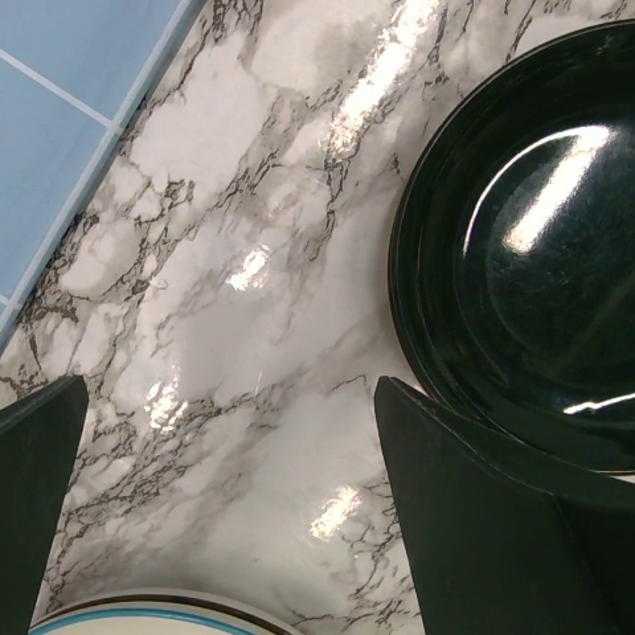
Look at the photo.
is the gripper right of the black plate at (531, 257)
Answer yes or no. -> no
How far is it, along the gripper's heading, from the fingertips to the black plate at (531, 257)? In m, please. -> 0.058 meters or so.
